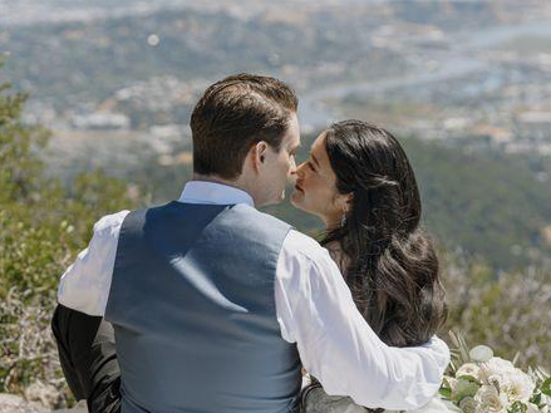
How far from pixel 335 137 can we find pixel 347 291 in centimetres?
65

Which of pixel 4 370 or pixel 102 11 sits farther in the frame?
pixel 102 11

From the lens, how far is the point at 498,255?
1202 inches

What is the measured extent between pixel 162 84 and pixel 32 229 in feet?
115

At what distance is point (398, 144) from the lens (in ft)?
8.05

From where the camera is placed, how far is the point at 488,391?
2407 millimetres

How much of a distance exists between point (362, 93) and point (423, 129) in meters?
7.70

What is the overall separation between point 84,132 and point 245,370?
37.8 m

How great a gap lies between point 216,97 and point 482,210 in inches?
1327

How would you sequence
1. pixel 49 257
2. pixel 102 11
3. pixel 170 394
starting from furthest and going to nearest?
1. pixel 102 11
2. pixel 49 257
3. pixel 170 394

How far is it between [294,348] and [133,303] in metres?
0.41

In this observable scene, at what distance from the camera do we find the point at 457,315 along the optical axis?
6.43m

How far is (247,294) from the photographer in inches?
74.8

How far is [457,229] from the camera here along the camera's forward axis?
32.4 meters

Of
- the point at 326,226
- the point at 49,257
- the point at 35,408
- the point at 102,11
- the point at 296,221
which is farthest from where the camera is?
the point at 102,11

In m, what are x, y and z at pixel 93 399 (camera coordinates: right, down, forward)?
(-0.55, 0.58, 2.50)

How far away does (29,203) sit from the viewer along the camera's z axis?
24.8 feet

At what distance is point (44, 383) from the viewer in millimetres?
3872

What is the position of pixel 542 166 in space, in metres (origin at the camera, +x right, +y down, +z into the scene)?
(16.33, -2.46, 49.93)

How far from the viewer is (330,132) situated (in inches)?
96.9

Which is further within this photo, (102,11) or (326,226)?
(102,11)

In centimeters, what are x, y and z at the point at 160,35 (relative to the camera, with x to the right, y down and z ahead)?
(-686, -1015, 4931)
